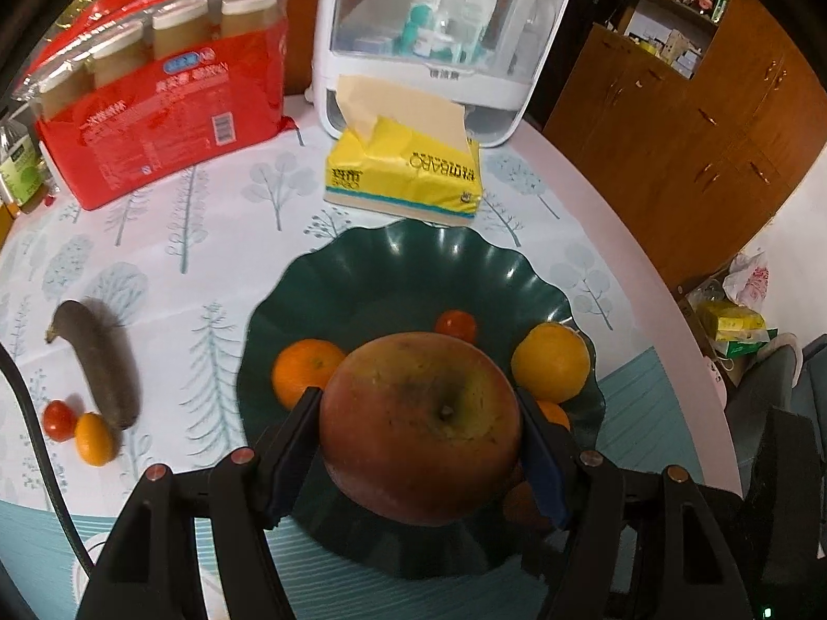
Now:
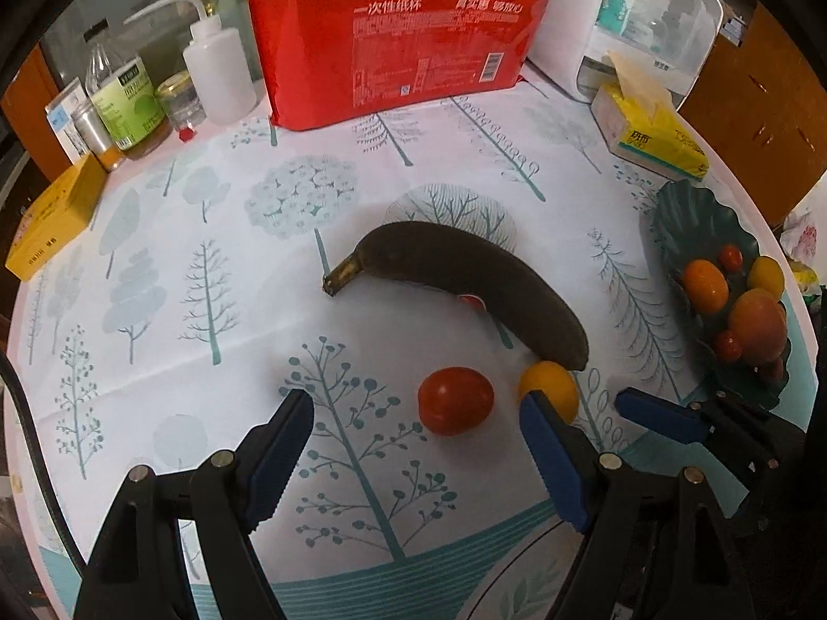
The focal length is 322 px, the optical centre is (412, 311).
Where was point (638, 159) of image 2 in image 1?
[359, 202]
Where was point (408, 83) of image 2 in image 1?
[146, 164]
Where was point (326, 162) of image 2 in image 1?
[84, 241]
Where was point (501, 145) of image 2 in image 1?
[191, 216]
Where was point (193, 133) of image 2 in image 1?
[53, 200]
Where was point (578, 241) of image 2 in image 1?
[187, 315]
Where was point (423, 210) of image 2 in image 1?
[102, 286]
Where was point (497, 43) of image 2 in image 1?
[215, 106]
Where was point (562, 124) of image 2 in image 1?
[284, 176]
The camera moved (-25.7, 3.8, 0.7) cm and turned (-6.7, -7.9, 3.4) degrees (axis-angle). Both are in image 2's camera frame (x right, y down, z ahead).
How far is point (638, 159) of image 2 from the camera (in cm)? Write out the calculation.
Match in image 1: (359, 202)
Lens distortion: too large to triangulate
Estimated depth ≈ 25.2 cm
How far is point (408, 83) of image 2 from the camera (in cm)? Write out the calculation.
Match in image 1: (146, 164)
Lens distortion: too large to triangulate
Estimated depth ≈ 23.7 cm
